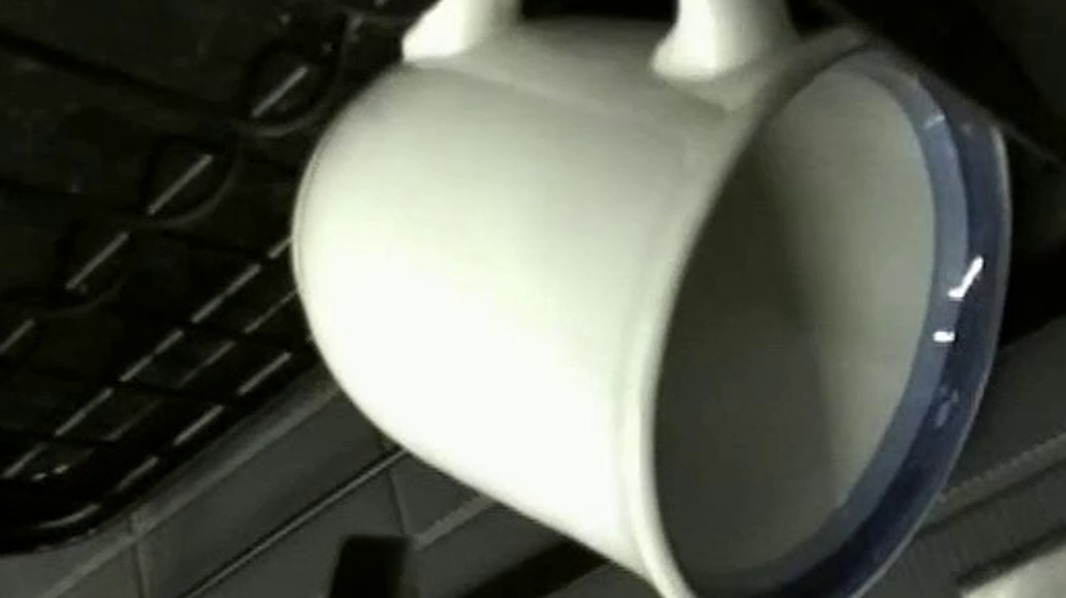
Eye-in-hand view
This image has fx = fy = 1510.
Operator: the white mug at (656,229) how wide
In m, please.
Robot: 0.08
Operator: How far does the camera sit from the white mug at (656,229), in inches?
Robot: 8
